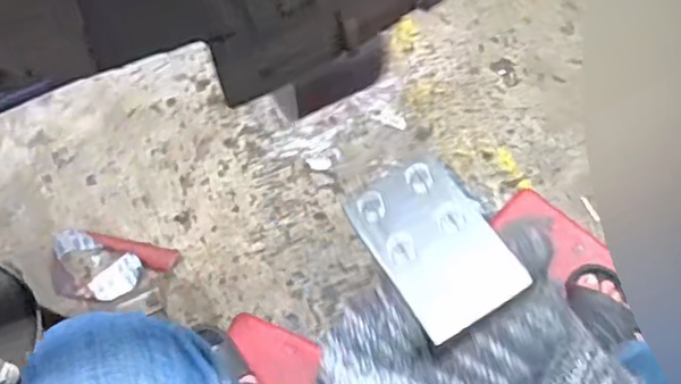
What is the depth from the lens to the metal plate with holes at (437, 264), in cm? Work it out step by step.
Edge pixels: (388, 174), (486, 316)
Real span parallel to the image plane ≈ 7.6 cm
Span in pixels = √((486 - 388)² + (316 - 174)²) = 173 px
Focal length ≈ 690 px
Distance from the camera = focal length · real span / span in pixels = 690 · 7.6 / 173 = 30.3 cm
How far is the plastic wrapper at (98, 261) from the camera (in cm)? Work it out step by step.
Edge pixels: (53, 266), (144, 266)
Real span parallel to the image plane ≈ 15.7 cm
Span in pixels = 144 - 53 = 91 px
Distance from the camera = focal length · real span / span in pixels = 690 · 15.7 / 91 = 119.0 cm
